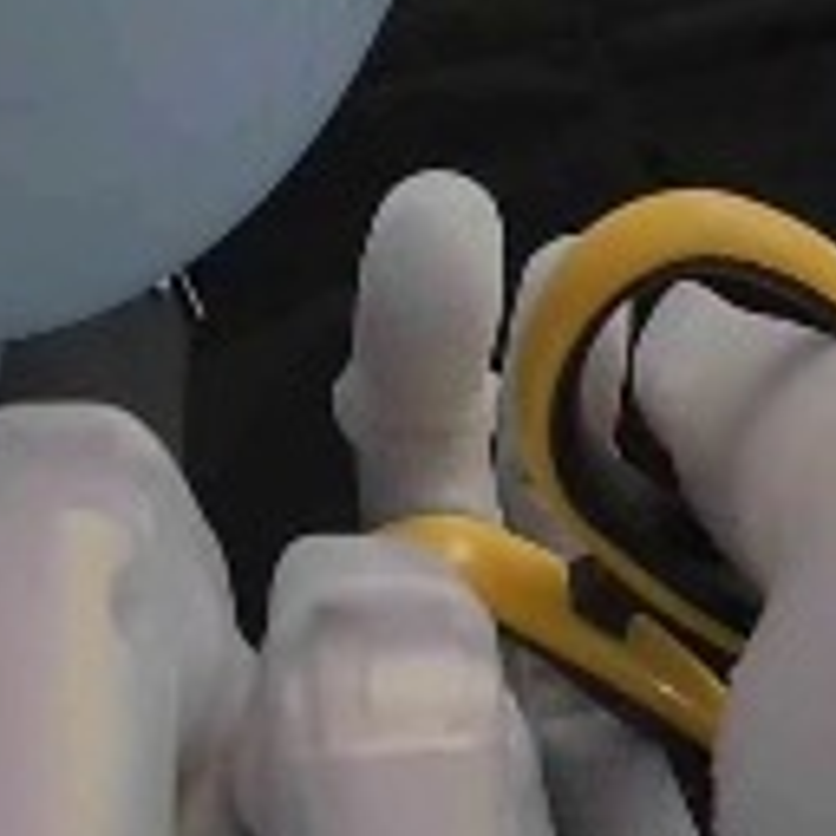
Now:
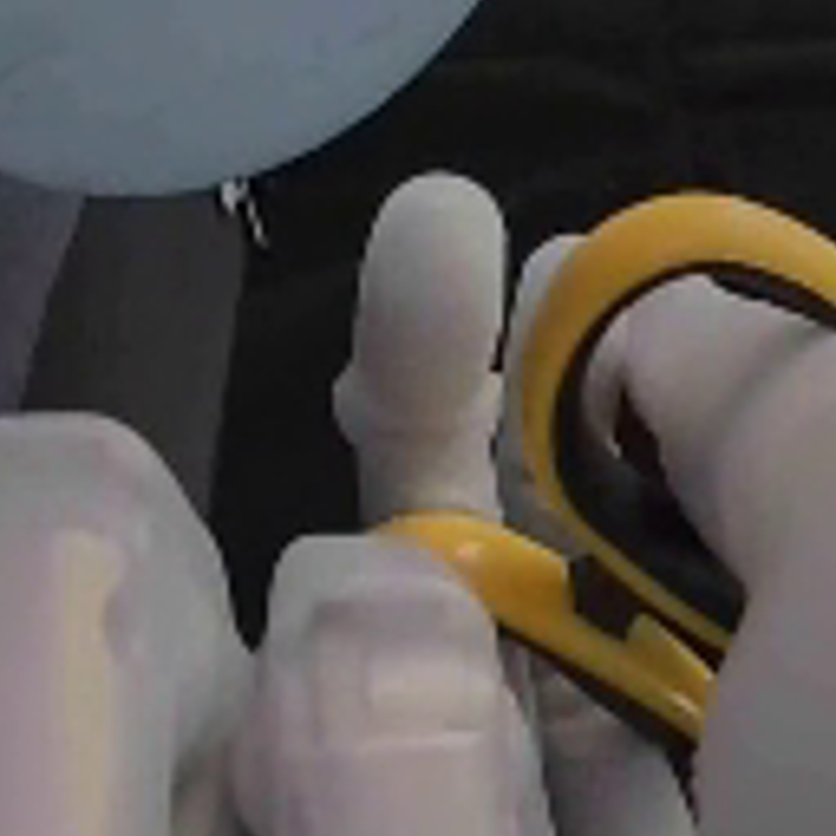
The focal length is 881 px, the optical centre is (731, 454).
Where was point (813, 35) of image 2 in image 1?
out of view
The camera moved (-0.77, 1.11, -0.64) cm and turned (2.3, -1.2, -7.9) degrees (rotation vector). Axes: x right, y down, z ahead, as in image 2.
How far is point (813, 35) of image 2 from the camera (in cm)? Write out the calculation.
Match in image 1: out of view, so can't triangulate
Depth by eye ≈ 103.2 cm
